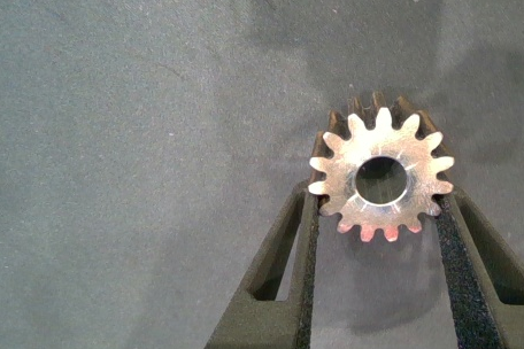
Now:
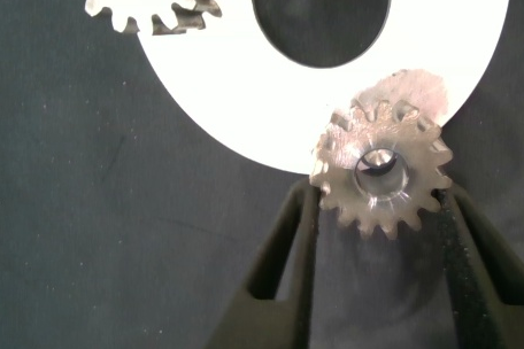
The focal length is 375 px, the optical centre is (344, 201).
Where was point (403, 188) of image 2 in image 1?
moved
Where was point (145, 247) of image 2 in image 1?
[437, 27]
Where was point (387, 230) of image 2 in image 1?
moved
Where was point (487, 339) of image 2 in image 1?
on the gripper
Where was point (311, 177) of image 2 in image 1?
moved
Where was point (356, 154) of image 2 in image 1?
moved
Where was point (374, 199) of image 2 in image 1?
moved
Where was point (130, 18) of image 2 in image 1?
out of view
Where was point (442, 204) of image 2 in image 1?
on the gripper
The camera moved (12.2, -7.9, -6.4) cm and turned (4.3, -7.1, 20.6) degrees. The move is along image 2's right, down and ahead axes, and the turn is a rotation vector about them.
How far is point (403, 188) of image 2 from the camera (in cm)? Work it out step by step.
Match in image 1: it moved, so can't triangulate
Depth ≈ 11.6 cm
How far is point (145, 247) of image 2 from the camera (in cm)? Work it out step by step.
Match in image 1: (437, 27)
Lens distortion: small
Without the rotation = (437, 27) rotated by (-4.3, 7.1, -20.6) degrees = (420, 26)
Parallax in x = 420 − 145 = 275 px
Pixels from centre = 420 − 344 = 76 px
Depth = (focal length × move right − pixels from centre × move ahead) / parallax = (375 × 12.2 − 76 × (-6.4)) / 275 = (4575 − (-486.4)) / 275 = 5061.4 / 275 = 18.4 cm
